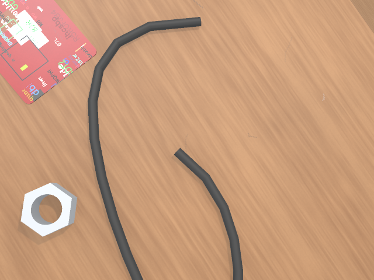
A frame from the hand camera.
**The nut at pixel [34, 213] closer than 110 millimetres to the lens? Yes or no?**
No

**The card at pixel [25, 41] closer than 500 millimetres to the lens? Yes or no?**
Yes

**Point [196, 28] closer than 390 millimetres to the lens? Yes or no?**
Yes

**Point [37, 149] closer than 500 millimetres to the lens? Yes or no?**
Yes

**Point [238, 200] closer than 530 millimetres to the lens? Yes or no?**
Yes

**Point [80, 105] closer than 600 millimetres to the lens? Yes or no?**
Yes

